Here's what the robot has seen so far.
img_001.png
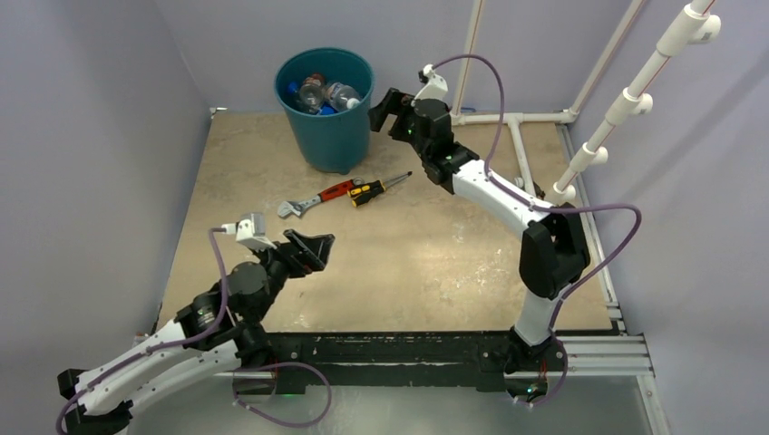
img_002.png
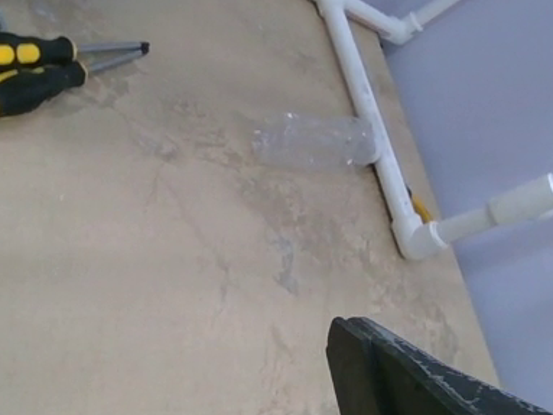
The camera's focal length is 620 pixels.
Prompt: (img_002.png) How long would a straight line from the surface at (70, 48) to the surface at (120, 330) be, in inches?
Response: 8.4 inches

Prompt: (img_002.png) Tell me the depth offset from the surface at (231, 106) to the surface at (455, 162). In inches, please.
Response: 12.4 inches

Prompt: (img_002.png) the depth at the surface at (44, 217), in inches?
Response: 15.7 inches

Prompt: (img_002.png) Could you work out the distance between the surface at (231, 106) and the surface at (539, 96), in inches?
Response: 18.1 inches

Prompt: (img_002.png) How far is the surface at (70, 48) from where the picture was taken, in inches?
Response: 17.9 inches

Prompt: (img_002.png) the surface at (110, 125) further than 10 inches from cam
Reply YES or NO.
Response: YES

